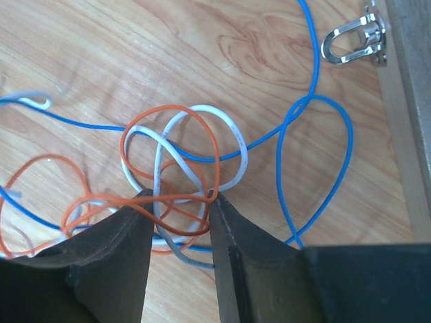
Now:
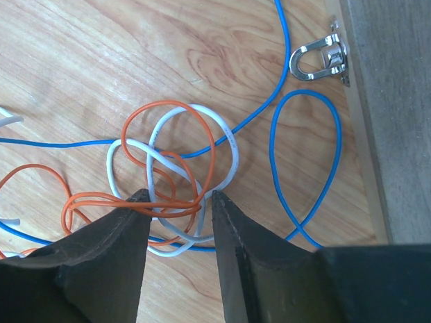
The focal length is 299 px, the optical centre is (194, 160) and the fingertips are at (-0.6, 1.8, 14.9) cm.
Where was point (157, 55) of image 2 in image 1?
[187, 41]
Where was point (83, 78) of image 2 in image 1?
[111, 66]
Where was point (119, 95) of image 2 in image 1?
[147, 83]
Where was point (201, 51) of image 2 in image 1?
[232, 36]
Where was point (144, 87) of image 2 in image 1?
[173, 74]
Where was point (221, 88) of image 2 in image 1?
[251, 74]
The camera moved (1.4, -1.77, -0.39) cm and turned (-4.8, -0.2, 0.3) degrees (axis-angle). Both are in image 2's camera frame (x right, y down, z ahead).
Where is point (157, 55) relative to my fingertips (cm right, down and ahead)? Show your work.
Match in image 1: (187, 41)
Lens distortion: small
Corrected for the turn = (187, 41) rotated by (4.8, 0.2, -0.3) degrees = (187, 11)
Parallax in y = 11 - 55 = -44 px
Pixels from centre = 11 - 160 = -149 px
Depth = (focal length * move down - pixels from centre * move ahead) / parallax = (299 * (-1.77) - (-149) * (-0.39)) / (-44) = (-529.23 - 58.11) / (-44) = -587.34 / (-44) = 13.3 cm
Right of the camera = (x - centre x) * depth / focal length = (157 - 194) * 13.3 / 299 = -1.6 cm
Down from the camera = (y - centre y) * depth / focal length = (55 - 160) * 13.3 / 299 = -4.7 cm
Offset = (right, down, depth) - fingertips = (-1.6, -4.7, 13.3) - (-0.6, 1.8, 14.9) = (-1.0, -6.5, -1.6) cm
Would the fingertips close on that exact spot? no
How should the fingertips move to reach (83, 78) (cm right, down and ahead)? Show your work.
Match in image 1: (111, 66)
Lens distortion: small
Corrected for the turn = (111, 66) rotated by (4.8, 0.2, -0.3) degrees = (109, 38)
Parallax in y = 38 - 78 = -40 px
Pixels from centre = 38 - 160 = -122 px
Depth = (focal length * move down - pixels from centre * move ahead) / parallax = (299 * (-1.77) - (-122) * (-0.39)) / (-40) = (-529.23 - 47.58) / (-40) = -576.81 / (-40) = 14.4 cm
Right of the camera = (x - centre x) * depth / focal length = (83 - 194) * 14.4 / 299 = -5.3 cm
Down from the camera = (y - centre y) * depth / focal length = (78 - 160) * 14.4 / 299 = -3.9 cm
Offset = (right, down, depth) - fingertips = (-5.3, -3.9, 14.4) - (-0.6, 1.8, 14.9) = (-4.7, -5.7, -0.5) cm
Would the fingertips close on that exact spot? no
